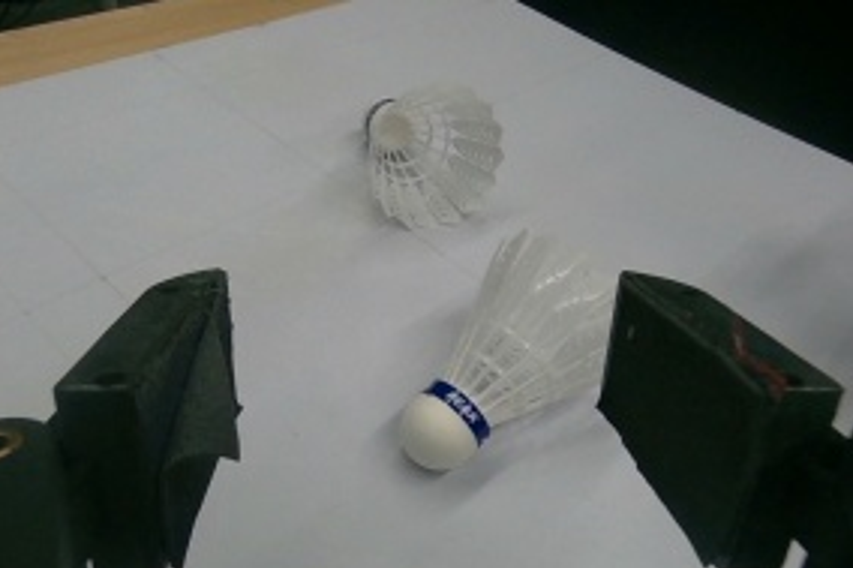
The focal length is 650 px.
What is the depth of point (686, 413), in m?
0.088
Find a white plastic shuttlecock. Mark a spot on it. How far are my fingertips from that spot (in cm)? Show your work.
Where the fingertips would meet: at (417, 332), depth ≈ 10.8 cm
White plastic shuttlecock: at (527, 362), depth ≈ 20.4 cm
Ahead = object depth - fingertip depth = 20.4 - 10.8 = 9.6 cm
Right of the fingertips ≈ 3.9 cm
Down from the fingertips ≈ 0.5 cm
Total distance = √(ahead² + right² + down²) = √(9.6² + 3.9² + 0.5²) = 10.4 cm
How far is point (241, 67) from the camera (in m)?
0.375
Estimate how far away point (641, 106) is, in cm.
41.2
